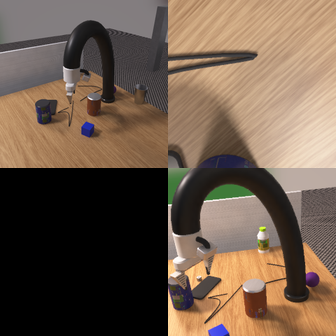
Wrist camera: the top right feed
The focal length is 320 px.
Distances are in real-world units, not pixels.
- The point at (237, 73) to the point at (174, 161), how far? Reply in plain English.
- roughly 4.3 in
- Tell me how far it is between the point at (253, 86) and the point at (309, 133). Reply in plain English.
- Around 2.9 in, point to point.
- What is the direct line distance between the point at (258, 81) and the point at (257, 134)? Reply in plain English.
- It's about 2.2 in.
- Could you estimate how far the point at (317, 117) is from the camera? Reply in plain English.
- Looks like 11.9 in.
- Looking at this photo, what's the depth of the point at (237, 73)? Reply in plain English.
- Close to 11.5 in.
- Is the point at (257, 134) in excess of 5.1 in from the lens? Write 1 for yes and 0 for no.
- 1
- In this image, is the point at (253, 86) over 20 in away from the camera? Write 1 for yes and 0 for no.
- 0
